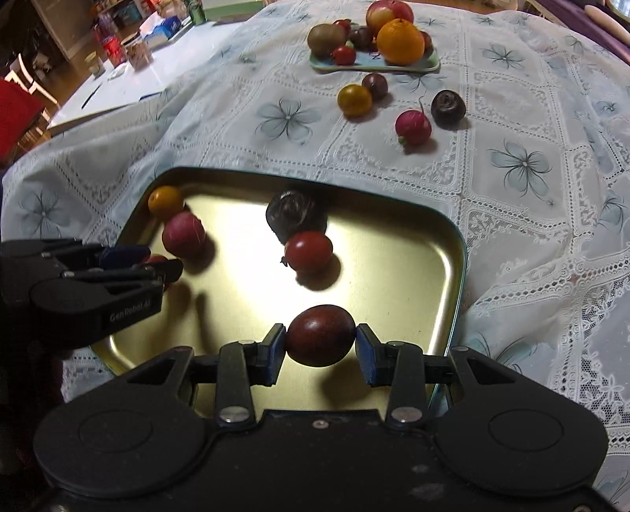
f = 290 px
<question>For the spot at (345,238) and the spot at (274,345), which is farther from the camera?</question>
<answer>The spot at (345,238).</answer>
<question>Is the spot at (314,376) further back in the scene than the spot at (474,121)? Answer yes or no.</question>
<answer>No.</answer>
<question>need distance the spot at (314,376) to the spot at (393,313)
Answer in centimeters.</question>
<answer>7.5 cm</answer>
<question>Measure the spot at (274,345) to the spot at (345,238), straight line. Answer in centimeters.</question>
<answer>It's about 14.6 cm.</answer>
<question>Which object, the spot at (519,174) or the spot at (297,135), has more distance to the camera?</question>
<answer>Probably the spot at (297,135).</answer>
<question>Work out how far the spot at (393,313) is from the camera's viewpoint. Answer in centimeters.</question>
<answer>Around 21.3 cm.</answer>
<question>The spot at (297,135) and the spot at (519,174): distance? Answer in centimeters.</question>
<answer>Approximately 24.3 cm.</answer>
